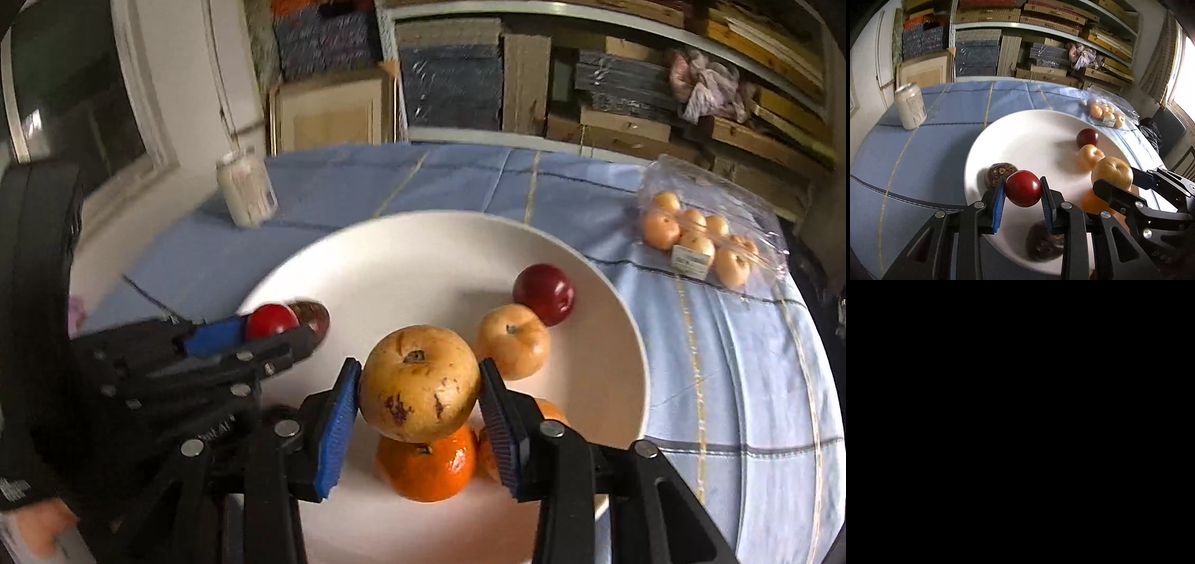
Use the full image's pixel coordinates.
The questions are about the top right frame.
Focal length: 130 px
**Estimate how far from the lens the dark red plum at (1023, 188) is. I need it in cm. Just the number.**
9.9

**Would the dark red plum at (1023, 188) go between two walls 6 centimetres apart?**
Yep.

